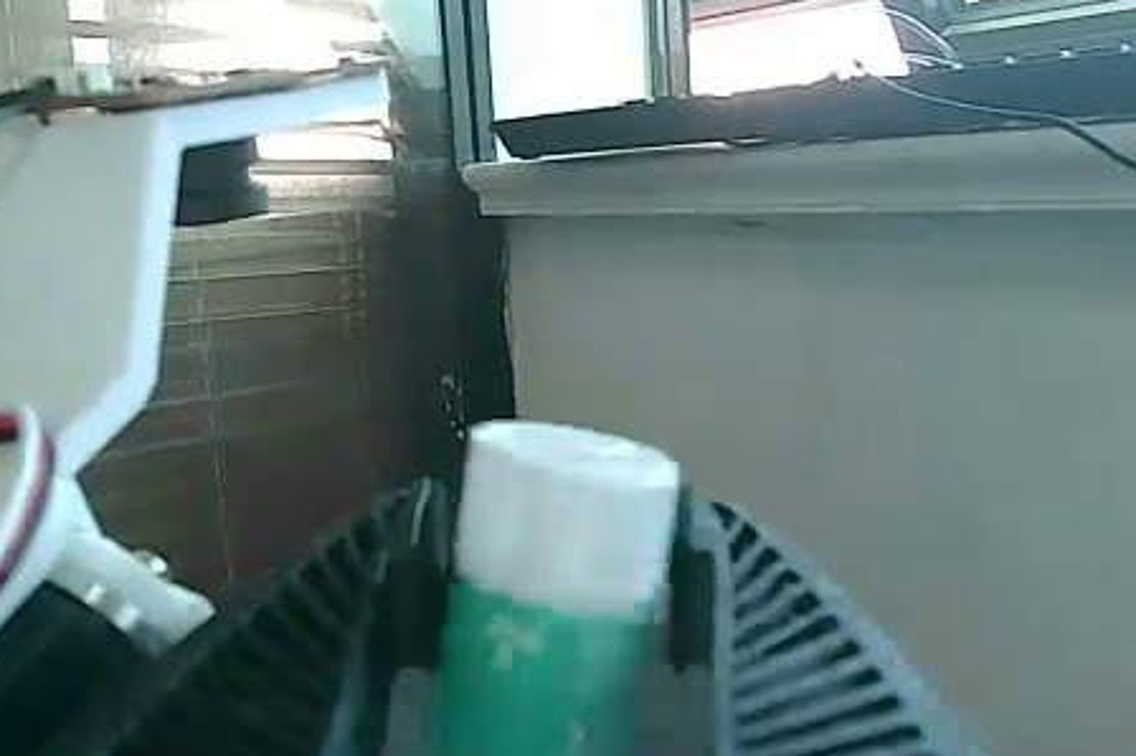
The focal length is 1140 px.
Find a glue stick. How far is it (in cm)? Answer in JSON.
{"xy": [566, 521], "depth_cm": 11.3}
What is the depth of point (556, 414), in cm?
71.5
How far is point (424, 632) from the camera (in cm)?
11.9
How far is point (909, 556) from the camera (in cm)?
51.3
